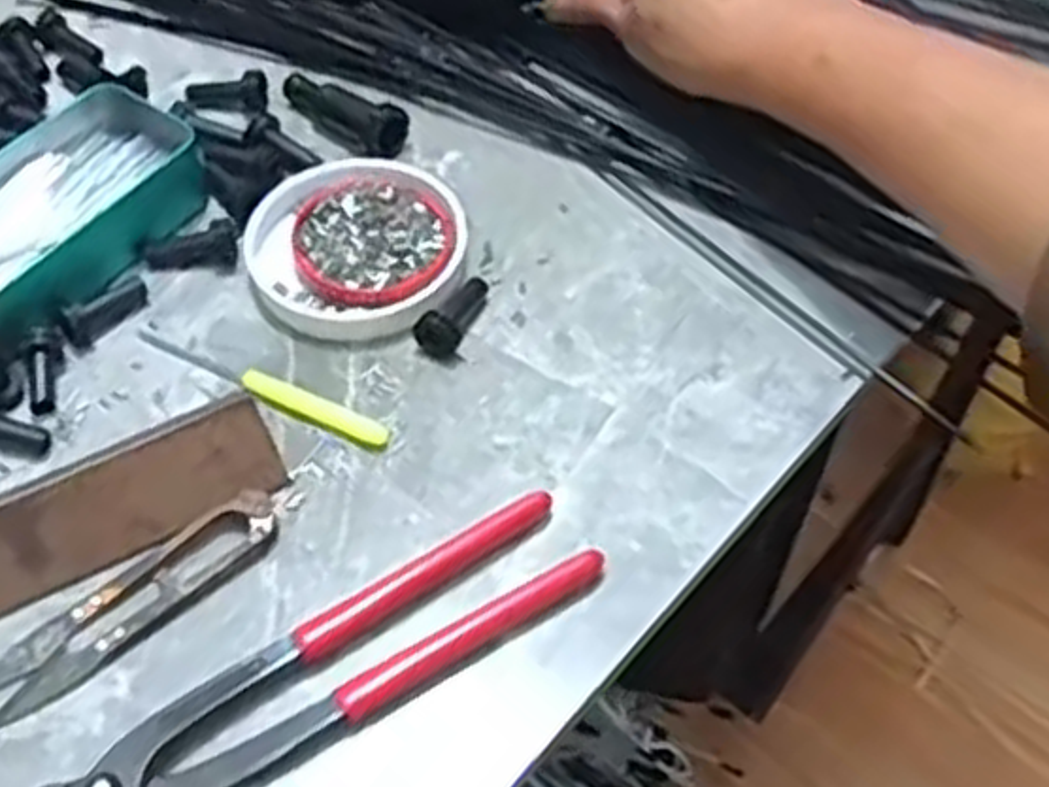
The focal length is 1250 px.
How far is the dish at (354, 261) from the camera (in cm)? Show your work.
Edges: (239, 250), (468, 250)
Actual size across the view ≈ 9.4 cm
Size in the image = 468 − 239 = 229 px
Distance from the camera = focal length × actual size / size in the image = 1250 × 9.4 / 229 = 51.3 cm
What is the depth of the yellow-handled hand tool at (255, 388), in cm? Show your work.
Edges: (139, 335), (390, 445)
Actual size across the view ≈ 10.5 cm
Size in the image = √((390 − 139)² + (445 − 335)²) = 274 px
Distance from the camera = focal length × actual size / size in the image = 1250 × 10.5 / 274 = 47.9 cm
